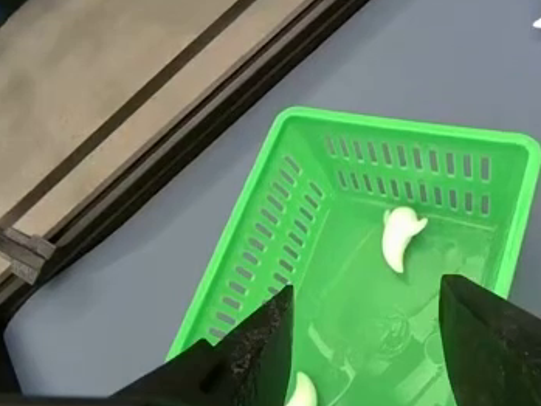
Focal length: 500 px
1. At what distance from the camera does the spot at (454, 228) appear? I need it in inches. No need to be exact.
9 in.
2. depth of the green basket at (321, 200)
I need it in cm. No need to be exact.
26 cm.
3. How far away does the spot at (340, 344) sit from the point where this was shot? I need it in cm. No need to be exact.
23 cm.
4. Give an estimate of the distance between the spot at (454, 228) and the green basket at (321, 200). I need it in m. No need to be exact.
0.07 m.
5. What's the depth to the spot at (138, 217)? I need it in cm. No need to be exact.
32 cm.
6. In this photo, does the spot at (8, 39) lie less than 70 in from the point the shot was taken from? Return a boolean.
False
